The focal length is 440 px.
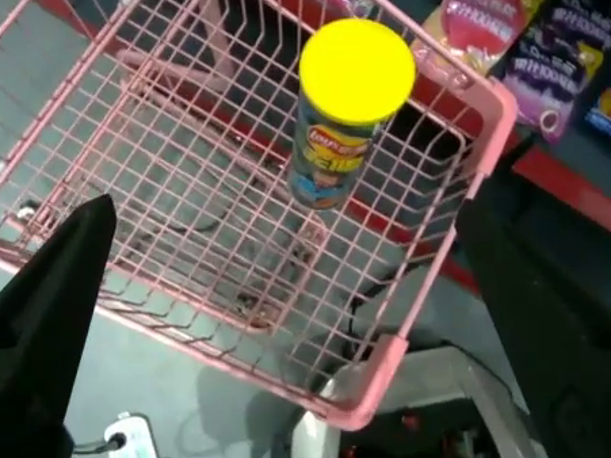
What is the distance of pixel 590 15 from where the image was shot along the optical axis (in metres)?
0.677

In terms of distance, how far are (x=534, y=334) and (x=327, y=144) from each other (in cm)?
22.7

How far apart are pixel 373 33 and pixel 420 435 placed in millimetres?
769

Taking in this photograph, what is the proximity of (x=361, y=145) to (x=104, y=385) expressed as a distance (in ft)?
3.008

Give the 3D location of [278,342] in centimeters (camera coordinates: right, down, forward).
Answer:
(-6.2, 26.2, 103.3)

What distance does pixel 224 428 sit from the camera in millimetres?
993

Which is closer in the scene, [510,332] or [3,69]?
[510,332]

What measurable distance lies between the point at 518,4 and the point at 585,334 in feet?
2.159

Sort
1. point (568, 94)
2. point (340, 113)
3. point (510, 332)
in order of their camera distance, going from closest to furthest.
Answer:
point (510, 332) < point (340, 113) < point (568, 94)

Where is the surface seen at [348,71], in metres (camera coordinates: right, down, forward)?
(0.026, -0.095, 0.272)

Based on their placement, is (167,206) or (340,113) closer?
(340,113)

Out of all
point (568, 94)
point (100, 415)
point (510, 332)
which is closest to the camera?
point (510, 332)

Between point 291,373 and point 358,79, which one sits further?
point 291,373

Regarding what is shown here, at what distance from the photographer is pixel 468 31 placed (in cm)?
62.2

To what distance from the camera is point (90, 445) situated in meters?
0.934

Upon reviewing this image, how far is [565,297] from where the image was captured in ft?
0.331

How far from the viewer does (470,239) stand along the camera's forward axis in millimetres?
128

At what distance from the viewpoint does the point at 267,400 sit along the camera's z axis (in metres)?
1.016

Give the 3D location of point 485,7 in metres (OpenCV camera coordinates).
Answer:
(0.238, -0.295, 0.619)

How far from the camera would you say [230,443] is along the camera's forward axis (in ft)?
3.254

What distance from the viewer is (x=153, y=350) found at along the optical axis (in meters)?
0.989

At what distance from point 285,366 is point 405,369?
0.977 feet

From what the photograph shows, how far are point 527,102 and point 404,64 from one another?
43.0 cm
